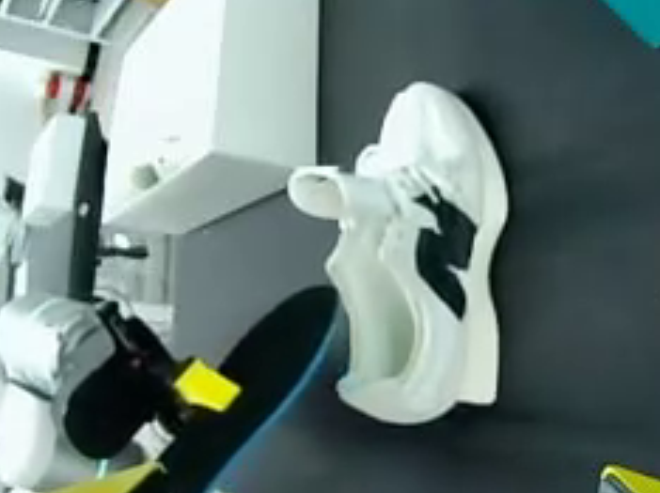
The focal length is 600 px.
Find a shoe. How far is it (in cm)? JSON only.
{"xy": [413, 266], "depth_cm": 43.2}
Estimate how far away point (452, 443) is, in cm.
50.2
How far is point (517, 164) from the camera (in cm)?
48.5
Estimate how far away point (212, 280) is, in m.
0.847
